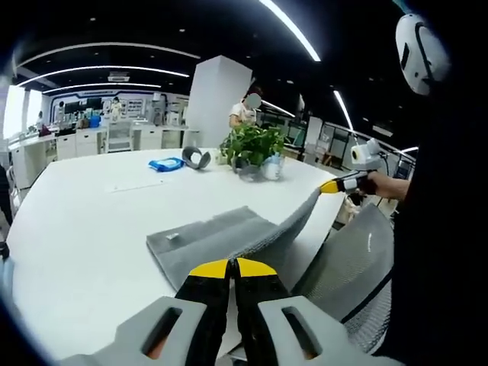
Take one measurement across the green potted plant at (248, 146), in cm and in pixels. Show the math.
True size ≈ 38.5 cm
Endpoints: (219, 146), (283, 146)
Size in the image = 283 − 219 = 64 px
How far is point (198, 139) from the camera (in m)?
3.48
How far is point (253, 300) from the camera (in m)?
0.06
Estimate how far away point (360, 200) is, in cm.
101.3
